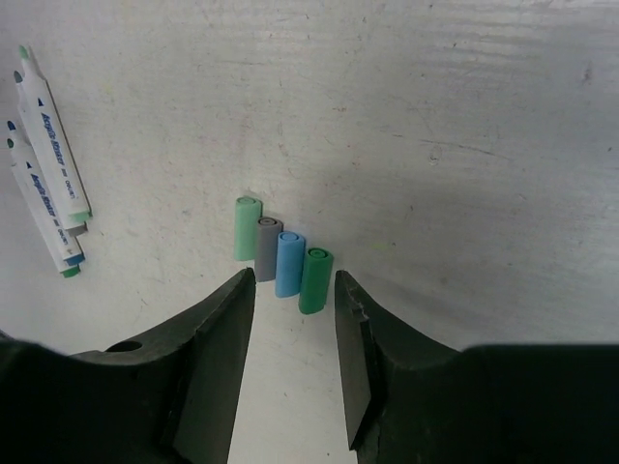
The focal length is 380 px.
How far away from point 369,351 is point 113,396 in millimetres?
46

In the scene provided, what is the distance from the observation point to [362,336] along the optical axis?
85 millimetres

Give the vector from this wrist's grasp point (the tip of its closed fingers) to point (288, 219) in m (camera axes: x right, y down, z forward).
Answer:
(-0.004, -0.025, 0.028)

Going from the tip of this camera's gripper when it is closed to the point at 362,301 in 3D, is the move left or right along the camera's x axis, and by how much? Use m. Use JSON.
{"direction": "right", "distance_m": 0.022}

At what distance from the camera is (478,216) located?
0.439 feet

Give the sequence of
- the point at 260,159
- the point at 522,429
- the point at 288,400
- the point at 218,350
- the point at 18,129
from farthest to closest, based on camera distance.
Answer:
the point at 18,129 > the point at 288,400 > the point at 260,159 > the point at 218,350 > the point at 522,429

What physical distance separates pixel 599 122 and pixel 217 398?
0.426 feet

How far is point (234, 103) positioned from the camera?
17.1 centimetres

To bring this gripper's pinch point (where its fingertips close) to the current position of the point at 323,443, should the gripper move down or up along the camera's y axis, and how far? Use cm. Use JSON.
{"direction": "down", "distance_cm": 10.6}

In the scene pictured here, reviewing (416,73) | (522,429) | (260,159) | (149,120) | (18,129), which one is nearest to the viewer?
(522,429)

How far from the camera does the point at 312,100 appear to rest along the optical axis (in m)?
0.151

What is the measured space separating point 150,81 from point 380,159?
0.422 ft

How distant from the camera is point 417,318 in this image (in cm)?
16.1

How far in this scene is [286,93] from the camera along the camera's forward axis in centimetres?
15.5

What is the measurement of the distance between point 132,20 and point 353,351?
19.0cm

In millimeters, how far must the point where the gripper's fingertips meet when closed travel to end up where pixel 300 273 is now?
30

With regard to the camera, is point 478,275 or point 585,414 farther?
point 478,275

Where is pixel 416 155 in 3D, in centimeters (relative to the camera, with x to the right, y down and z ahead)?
(3.9, -3.0, 13.8)

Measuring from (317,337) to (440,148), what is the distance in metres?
0.112

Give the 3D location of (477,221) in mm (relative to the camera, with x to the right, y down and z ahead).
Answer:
(60, -6, 135)

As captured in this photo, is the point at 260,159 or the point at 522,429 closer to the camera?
the point at 522,429

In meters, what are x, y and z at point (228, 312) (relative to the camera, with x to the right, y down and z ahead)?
(-0.022, 0.021, 0.105)

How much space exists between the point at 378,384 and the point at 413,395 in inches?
0.51

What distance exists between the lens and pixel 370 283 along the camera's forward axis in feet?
0.548

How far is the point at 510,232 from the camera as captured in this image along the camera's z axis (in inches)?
5.13

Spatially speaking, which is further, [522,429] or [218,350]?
[218,350]

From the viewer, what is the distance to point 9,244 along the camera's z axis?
364 millimetres
